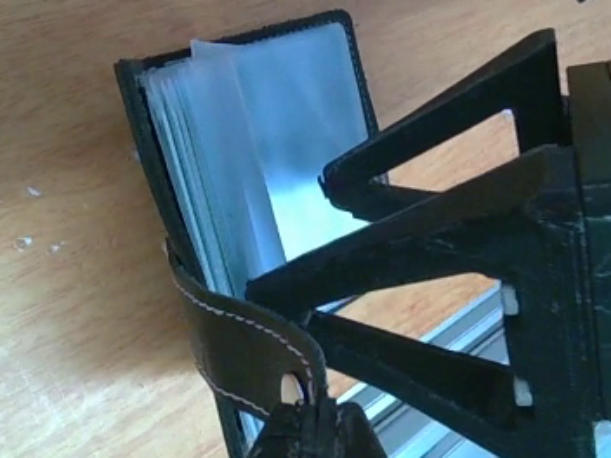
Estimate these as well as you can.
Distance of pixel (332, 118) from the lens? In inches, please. 9.2 inches.
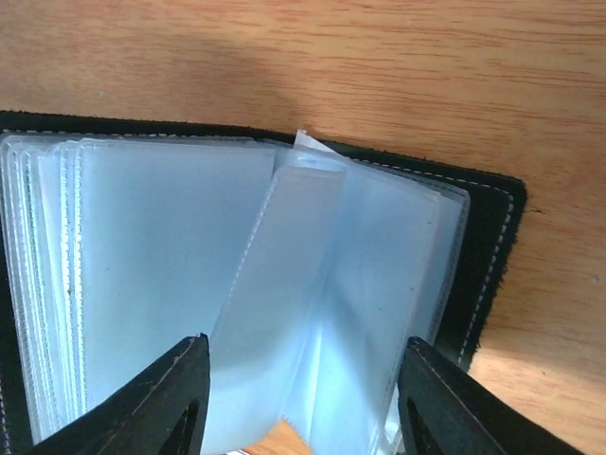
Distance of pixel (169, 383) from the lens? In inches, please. 2.7 inches.
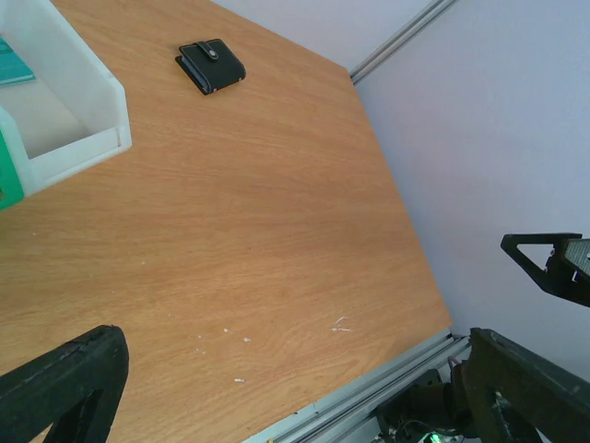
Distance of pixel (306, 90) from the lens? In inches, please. 30.4 inches.
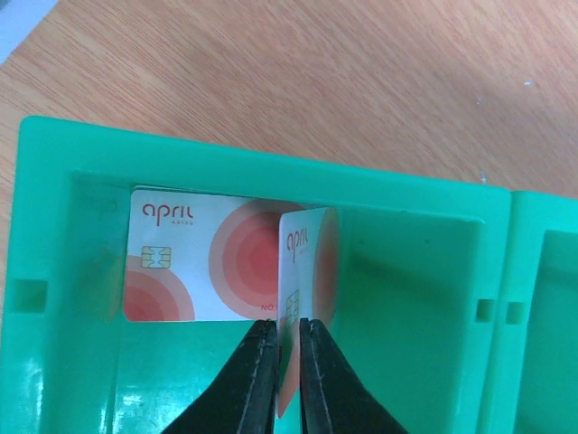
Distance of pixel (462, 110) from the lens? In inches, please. 7.3 inches.
